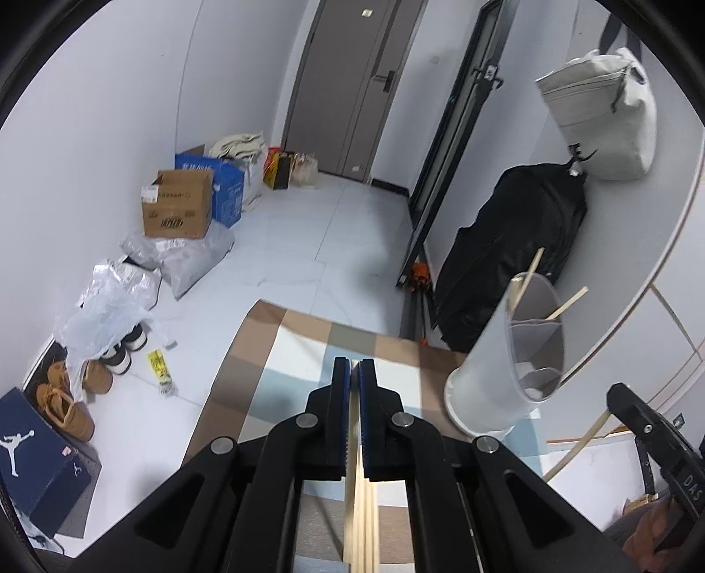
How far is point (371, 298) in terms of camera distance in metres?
1.105

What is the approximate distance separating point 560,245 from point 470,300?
22.2 centimetres

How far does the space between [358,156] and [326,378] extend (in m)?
2.309

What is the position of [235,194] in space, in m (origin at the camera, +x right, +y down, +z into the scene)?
(-0.542, -0.504, 1.127)

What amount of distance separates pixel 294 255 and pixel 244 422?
3.345 ft

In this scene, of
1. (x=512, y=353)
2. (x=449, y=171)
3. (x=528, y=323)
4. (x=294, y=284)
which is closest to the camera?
(x=512, y=353)

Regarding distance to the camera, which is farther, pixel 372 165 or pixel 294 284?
pixel 372 165

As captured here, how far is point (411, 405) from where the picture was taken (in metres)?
0.300

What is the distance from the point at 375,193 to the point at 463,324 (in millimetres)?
1864

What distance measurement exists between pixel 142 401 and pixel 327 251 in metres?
1.014

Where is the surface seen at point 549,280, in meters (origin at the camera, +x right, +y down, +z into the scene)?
(0.374, -0.040, 0.414)

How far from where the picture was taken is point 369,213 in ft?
5.808

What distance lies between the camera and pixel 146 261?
77.9 cm

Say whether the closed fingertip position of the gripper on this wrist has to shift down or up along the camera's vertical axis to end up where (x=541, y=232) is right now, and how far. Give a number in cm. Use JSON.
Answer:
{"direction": "up", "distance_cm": 15.1}

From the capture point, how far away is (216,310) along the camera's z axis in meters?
0.839

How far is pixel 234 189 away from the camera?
1.099 metres

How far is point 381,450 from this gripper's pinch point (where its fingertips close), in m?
0.063

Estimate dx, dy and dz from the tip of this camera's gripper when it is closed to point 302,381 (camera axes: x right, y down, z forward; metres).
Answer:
(-0.053, 0.053, 0.157)

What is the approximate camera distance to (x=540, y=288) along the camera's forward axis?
0.254m

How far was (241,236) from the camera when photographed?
1.188m

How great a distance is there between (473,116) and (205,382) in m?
1.166

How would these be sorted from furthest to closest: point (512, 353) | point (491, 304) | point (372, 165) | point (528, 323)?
1. point (372, 165)
2. point (491, 304)
3. point (528, 323)
4. point (512, 353)

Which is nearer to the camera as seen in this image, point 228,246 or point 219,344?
point 219,344

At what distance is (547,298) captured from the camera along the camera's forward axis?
0.839 ft

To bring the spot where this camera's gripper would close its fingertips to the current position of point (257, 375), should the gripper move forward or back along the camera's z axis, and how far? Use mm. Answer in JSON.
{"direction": "forward", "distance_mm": 145}

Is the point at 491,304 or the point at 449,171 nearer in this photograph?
the point at 491,304

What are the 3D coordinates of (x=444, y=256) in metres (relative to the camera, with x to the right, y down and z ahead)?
(0.413, -0.198, 1.150)
